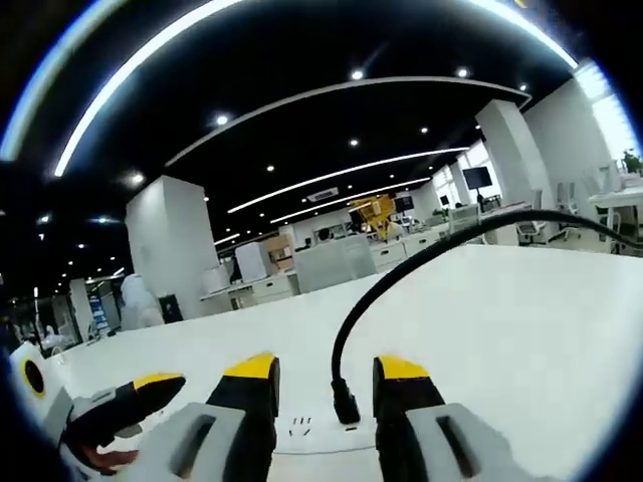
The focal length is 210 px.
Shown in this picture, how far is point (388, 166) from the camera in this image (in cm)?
479.9

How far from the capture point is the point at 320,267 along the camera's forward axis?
1.263 meters

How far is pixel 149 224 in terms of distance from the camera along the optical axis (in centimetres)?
222.9

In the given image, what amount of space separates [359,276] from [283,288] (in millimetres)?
1156

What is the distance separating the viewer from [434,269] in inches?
21.07

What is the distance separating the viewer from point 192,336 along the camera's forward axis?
532 millimetres

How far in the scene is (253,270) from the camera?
2239 mm

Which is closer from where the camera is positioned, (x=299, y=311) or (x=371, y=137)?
(x=299, y=311)

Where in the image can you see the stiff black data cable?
(415, 258)

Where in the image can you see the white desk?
(522, 330)

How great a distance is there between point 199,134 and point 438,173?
19.011 ft

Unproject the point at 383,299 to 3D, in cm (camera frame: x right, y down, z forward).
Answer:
(12.3, 9.3, 43.6)

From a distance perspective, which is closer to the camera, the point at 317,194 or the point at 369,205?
the point at 369,205

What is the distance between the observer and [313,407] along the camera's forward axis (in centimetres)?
16.7

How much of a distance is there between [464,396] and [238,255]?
237.7cm

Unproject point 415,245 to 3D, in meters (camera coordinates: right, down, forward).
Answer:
(0.906, -0.107, 2.008)

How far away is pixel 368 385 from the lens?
0.182 meters

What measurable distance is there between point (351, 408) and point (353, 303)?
1.161ft

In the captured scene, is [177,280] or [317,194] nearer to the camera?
[177,280]
